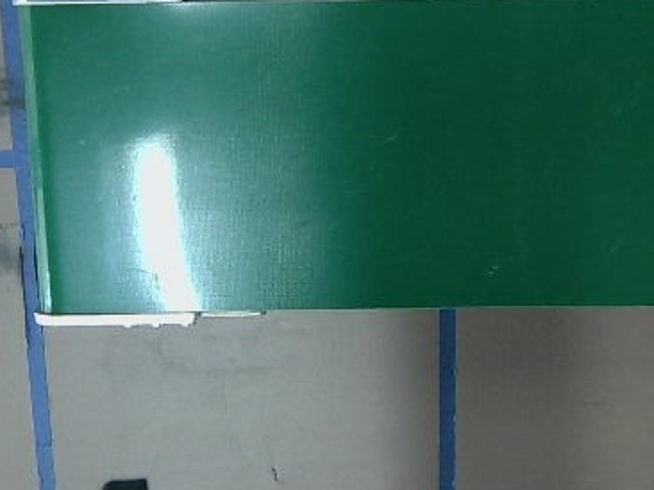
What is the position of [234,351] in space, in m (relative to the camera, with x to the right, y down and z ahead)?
(-0.054, 0.062, 0.492)

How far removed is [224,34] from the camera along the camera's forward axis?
38.7 cm

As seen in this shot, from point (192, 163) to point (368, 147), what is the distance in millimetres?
86

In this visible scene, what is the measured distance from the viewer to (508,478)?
0.506 metres

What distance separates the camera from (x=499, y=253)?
406mm

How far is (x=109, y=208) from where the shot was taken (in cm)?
40.6

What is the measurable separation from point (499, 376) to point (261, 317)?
0.473 ft

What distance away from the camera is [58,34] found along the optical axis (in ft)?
1.269

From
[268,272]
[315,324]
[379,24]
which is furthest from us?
[315,324]

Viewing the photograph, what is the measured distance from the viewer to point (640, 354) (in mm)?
487

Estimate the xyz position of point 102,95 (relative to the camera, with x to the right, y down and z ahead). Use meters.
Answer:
(-0.108, -0.072, 0.394)

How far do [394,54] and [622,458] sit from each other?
0.286 metres

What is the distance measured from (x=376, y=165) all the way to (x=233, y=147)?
70 mm

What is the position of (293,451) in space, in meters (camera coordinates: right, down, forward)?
(-0.020, 0.123, 0.505)

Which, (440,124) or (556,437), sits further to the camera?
(556,437)

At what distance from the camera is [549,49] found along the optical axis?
0.386 m

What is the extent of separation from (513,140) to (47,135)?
0.225m

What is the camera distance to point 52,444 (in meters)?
0.507

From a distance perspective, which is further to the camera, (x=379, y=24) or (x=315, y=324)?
(x=315, y=324)

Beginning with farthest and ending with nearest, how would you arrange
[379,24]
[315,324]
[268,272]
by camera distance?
1. [315,324]
2. [268,272]
3. [379,24]

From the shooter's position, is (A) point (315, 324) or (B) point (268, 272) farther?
(A) point (315, 324)

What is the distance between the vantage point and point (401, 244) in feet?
1.334

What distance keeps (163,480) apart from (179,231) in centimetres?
18.2
